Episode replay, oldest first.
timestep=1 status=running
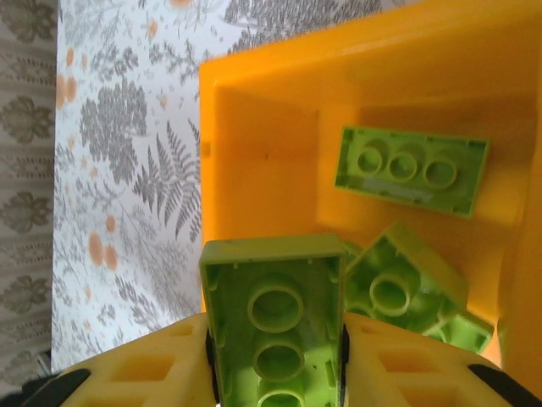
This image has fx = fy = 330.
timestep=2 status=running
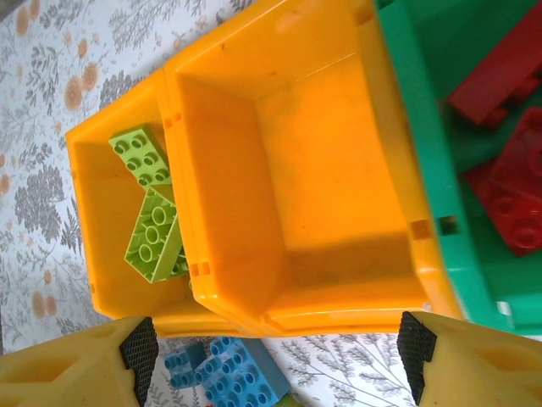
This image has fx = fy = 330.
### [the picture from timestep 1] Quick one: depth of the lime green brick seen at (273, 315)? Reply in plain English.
Its depth is about 8.0 cm.

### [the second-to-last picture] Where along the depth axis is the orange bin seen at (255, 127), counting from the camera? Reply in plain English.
14.7 cm.

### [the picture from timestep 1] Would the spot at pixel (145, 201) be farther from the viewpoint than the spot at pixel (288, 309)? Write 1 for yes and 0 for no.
1

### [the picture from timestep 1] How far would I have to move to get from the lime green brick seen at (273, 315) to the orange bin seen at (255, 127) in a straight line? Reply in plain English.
Somewhere around 9.1 cm.

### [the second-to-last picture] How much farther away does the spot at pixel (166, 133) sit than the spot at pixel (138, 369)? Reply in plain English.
By about 21.8 cm.

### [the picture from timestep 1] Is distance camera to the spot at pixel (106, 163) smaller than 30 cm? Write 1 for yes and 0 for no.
0

